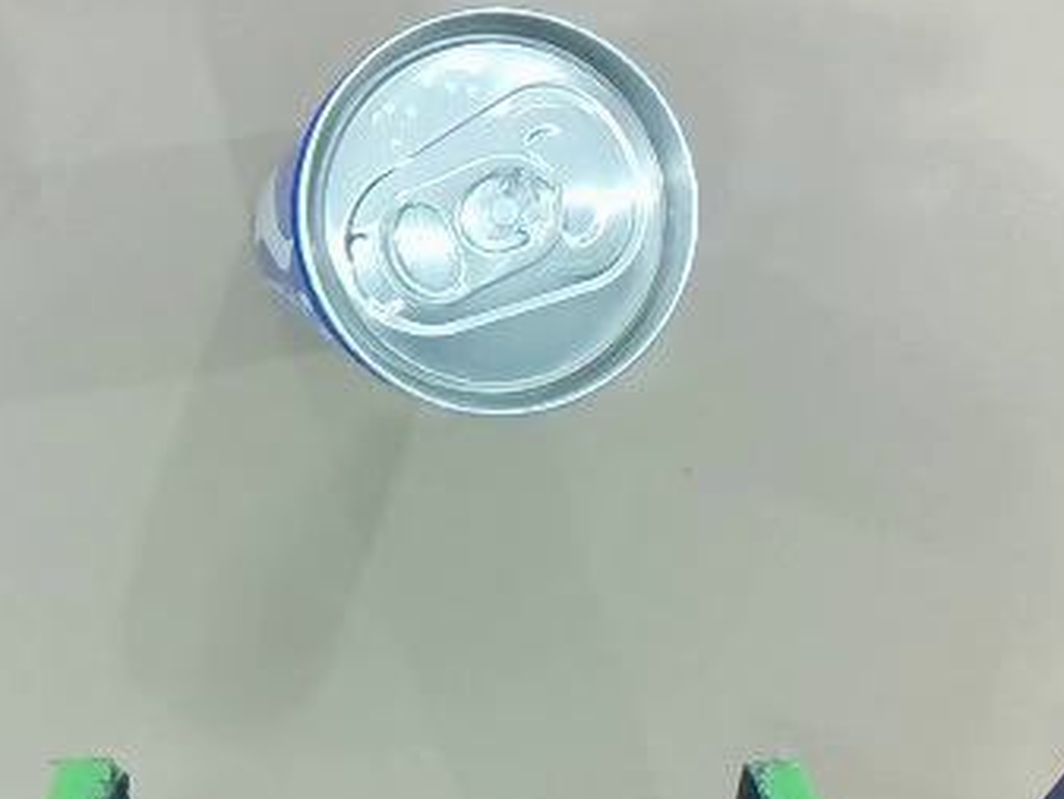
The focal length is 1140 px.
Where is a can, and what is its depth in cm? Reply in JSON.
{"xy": [478, 216], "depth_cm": 13.9}
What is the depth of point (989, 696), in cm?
33.5
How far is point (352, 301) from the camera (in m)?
0.139
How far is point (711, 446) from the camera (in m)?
0.294
